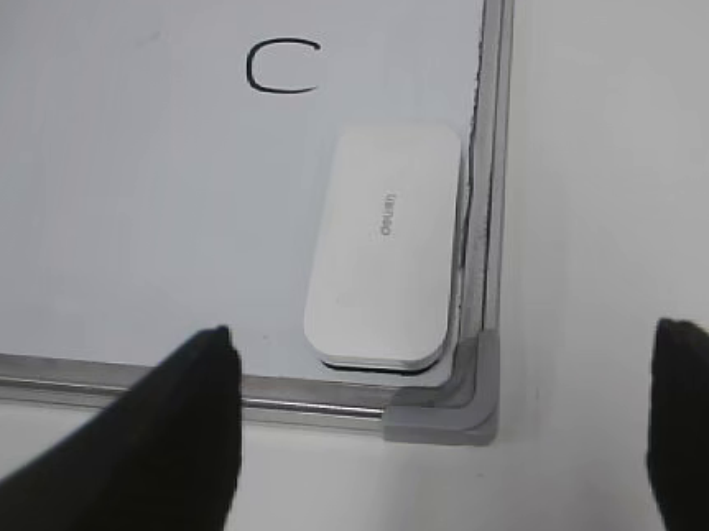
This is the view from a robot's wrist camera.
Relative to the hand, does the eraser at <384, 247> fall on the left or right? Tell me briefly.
Aligning the TCP with the eraser at <384, 247> requires a shift to the left.
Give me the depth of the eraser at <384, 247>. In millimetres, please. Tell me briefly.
From the viewpoint of this photo, the eraser at <384, 247> is 364 mm away.
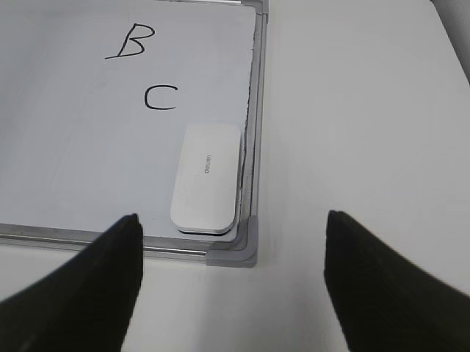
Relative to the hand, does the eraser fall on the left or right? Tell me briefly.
Aligning the TCP with the eraser requires a shift to the left.
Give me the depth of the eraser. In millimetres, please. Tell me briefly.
From the viewpoint of this photo, the eraser is 361 mm away.
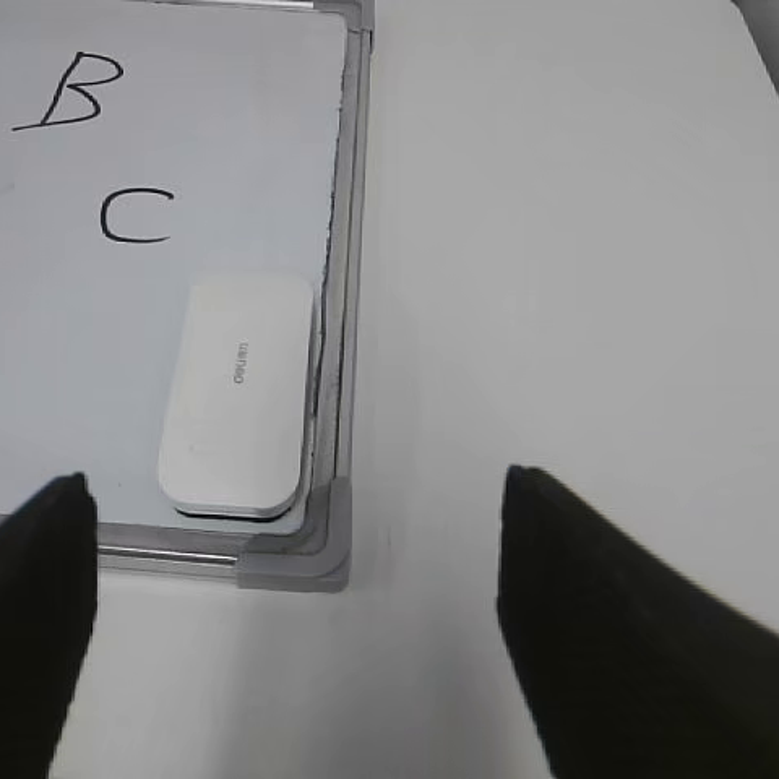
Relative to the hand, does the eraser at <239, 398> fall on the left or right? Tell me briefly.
Aligning the TCP with the eraser at <239, 398> requires a shift to the left.
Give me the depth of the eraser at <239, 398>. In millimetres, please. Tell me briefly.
From the viewpoint of this photo, the eraser at <239, 398> is 360 mm away.
